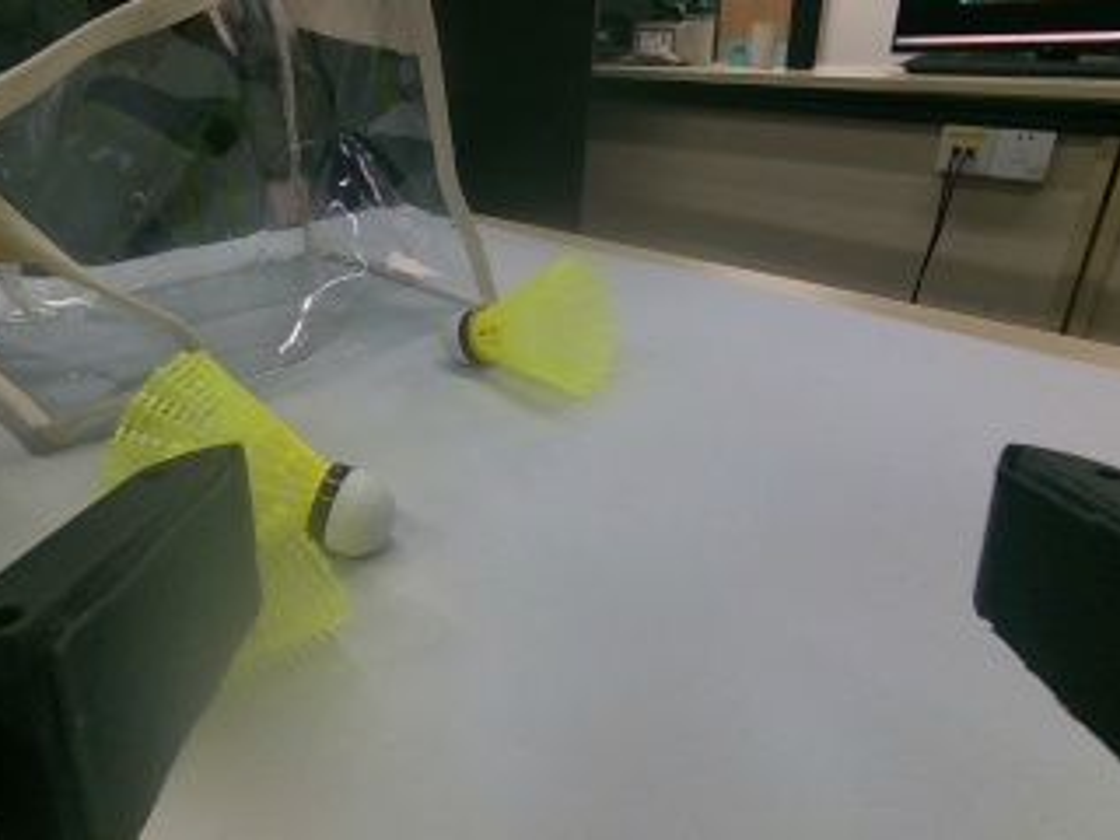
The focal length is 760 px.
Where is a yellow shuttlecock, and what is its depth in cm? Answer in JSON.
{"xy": [540, 334], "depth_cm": 34.3}
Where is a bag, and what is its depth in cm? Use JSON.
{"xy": [257, 155], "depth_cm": 35.2}
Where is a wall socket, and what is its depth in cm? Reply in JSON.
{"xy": [1009, 152], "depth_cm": 126.4}
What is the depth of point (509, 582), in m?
0.23
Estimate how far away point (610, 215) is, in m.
1.87
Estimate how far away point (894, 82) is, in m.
1.32
